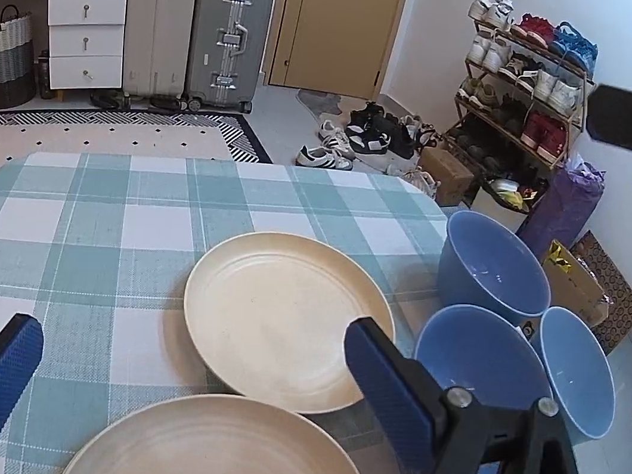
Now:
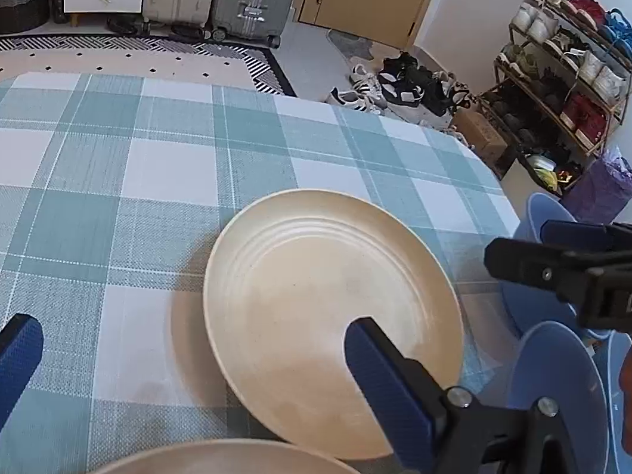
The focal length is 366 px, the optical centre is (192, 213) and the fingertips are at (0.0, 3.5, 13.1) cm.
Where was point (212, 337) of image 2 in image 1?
[194, 338]
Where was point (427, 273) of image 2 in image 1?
[362, 288]
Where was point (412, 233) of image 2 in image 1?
[349, 259]
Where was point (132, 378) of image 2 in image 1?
[138, 369]
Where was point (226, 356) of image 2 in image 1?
[205, 350]
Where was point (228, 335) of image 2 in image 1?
[206, 336]
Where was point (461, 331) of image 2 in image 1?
[390, 324]
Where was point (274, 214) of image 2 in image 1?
[236, 251]
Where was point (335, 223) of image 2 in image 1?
[284, 256]
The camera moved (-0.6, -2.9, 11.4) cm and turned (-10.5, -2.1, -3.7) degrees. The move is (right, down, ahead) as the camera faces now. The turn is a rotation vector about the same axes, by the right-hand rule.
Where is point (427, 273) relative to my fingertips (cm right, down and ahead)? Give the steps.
Match in image 1: (362, 288)
Lens distortion: too large to triangulate
Depth ≈ 28.6 cm
Right of the camera ≈ 21.9 cm
Down from the camera ≈ 5.6 cm
Offset = (right, down, depth) − fingertips = (21.9, 5.6, 28.6) − (0.0, 3.5, 13.1) = (21.9, 2.1, 15.5) cm
If I closed now, would that point be between the fingertips? no
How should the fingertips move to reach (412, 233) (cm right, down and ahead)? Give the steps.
Match in image 1: (349, 259)
Lens distortion: too large to triangulate
Depth ≈ 30.0 cm
Right of the camera ≈ 20.8 cm
Down from the camera ≈ 1.9 cm
Offset = (right, down, depth) − fingertips = (20.8, 1.9, 30.0) − (0.0, 3.5, 13.1) = (20.8, -1.6, 16.9) cm
If I closed now, would that point be between the fingertips? no
